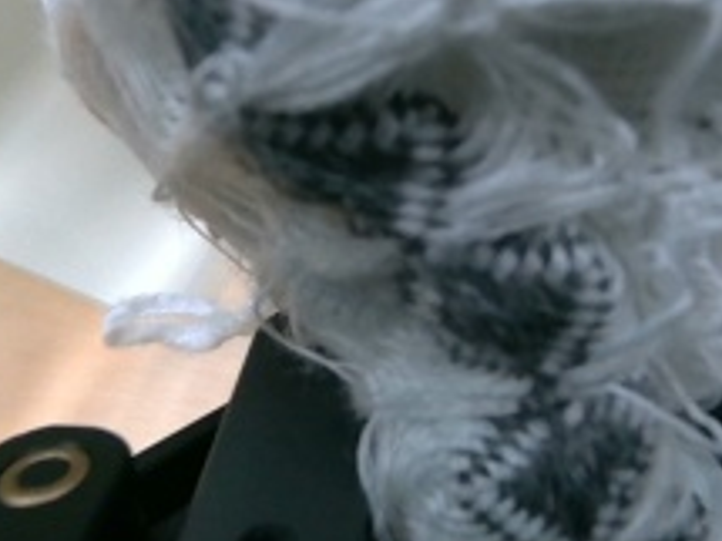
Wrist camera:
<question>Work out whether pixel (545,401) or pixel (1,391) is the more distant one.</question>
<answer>Pixel (1,391)</answer>
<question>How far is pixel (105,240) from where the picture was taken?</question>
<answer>Approx. 18.9 cm</answer>
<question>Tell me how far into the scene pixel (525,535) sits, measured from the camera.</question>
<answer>Approx. 6.0 cm</answer>
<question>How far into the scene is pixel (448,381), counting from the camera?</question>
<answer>Approx. 6.1 cm</answer>
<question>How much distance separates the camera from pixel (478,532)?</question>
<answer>Approx. 6.0 cm</answer>
